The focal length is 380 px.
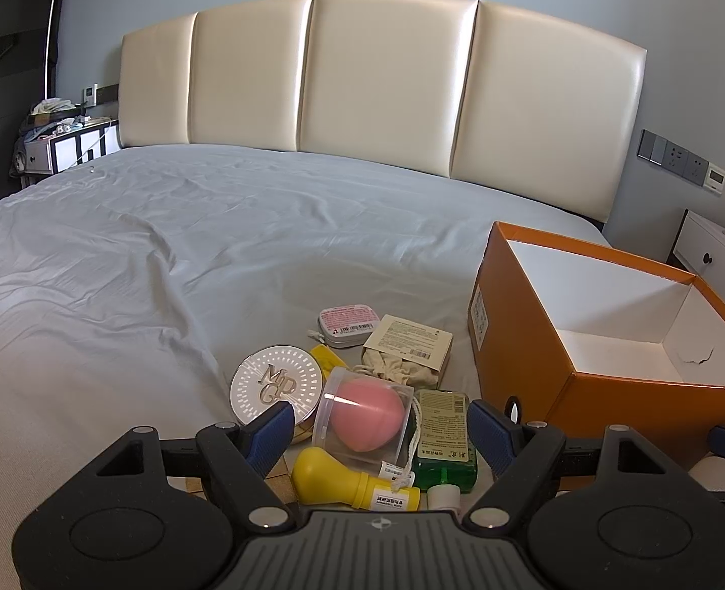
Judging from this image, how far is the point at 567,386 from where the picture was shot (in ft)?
0.570

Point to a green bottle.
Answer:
[442,435]

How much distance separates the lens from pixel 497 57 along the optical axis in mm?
796

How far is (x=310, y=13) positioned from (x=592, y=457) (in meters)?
1.237

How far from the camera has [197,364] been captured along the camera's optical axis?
1.036 feet

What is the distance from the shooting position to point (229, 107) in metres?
1.125

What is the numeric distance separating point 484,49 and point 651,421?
3.177 feet

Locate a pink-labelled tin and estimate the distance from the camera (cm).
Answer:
(348, 323), 36.7 cm

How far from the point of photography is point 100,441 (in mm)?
228

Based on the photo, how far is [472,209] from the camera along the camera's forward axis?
773mm

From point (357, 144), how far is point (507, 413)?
974 millimetres

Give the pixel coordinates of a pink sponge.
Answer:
(364,420)

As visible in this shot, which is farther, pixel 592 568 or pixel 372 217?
pixel 372 217

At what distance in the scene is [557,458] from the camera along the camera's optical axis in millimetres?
76

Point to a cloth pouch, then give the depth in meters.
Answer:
[396,368], 0.300 meters

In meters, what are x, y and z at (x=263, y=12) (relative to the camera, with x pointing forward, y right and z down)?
(0.924, -0.328, -0.908)

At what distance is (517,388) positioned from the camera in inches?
9.38

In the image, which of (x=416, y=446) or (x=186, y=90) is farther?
(x=186, y=90)

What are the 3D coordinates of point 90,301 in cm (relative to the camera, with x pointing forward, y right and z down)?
(38.3, -34.4, 0.2)

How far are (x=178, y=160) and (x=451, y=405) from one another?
1.132 m

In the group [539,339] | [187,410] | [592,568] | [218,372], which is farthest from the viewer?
[218,372]

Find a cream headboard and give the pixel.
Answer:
(378, 76)

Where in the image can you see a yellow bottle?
(348,485)
